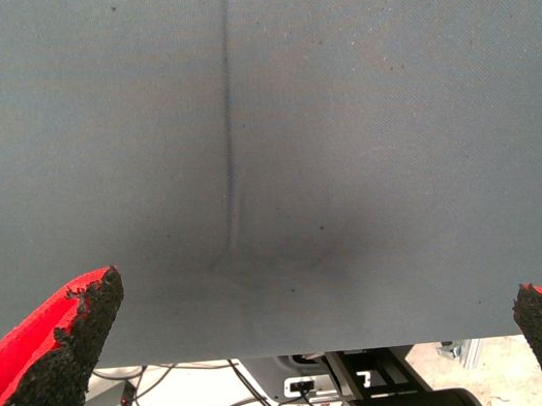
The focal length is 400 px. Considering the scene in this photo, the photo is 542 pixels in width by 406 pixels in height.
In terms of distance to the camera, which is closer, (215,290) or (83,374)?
(83,374)

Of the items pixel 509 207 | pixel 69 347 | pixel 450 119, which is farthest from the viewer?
pixel 509 207

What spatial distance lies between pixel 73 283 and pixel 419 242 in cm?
17.0

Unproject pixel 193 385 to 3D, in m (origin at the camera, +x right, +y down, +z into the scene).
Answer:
(-0.235, 0.561, 1.245)

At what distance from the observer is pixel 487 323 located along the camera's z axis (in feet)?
0.762

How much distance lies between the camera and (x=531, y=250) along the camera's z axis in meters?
0.217

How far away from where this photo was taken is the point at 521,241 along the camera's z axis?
214 millimetres

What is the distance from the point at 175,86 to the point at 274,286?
10.8 centimetres

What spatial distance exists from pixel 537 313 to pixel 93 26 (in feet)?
0.569

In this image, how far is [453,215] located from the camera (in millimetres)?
204

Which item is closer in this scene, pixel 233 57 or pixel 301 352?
pixel 233 57

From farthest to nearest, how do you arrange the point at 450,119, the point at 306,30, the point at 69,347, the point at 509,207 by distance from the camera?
the point at 509,207, the point at 450,119, the point at 306,30, the point at 69,347

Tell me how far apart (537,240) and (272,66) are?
0.172 metres

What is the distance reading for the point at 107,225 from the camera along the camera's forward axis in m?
0.186

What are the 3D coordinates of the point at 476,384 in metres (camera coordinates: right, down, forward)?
(0.700, 0.621, 1.350)

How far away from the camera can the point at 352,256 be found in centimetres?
20.6

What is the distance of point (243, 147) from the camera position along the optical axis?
0.590ft

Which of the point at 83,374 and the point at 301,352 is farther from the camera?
the point at 301,352

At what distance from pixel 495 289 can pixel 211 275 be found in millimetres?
160

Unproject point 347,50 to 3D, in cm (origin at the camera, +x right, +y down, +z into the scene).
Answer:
(3.3, -6.5, 16.9)

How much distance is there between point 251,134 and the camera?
178 mm

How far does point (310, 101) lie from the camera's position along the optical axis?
0.176m
